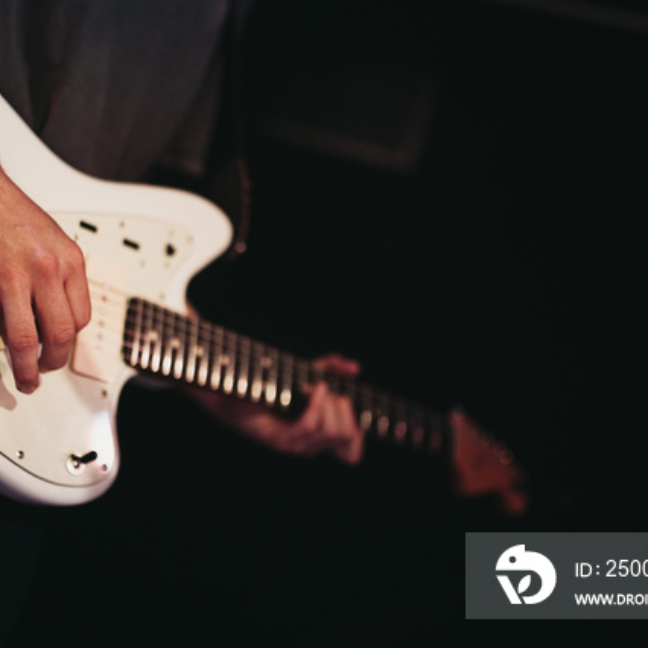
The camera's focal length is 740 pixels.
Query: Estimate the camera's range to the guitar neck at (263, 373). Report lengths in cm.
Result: It's 77.4 cm away.
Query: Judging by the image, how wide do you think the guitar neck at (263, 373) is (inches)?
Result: My estimate is 2.3 in.
